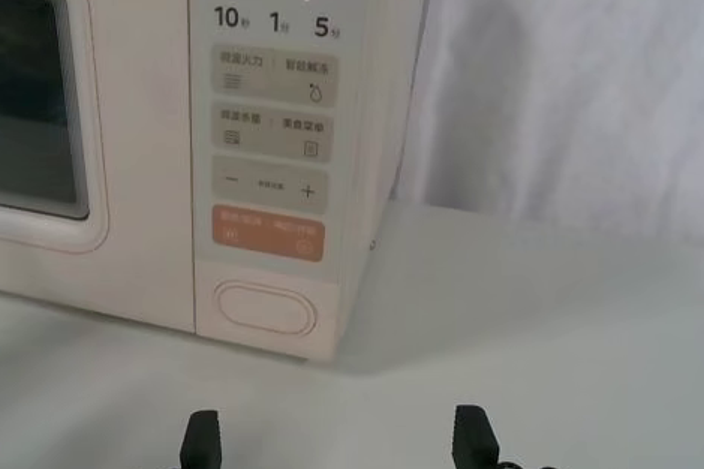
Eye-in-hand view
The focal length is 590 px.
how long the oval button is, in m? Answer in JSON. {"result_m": 0.055}
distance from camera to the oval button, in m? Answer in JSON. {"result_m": 0.322}
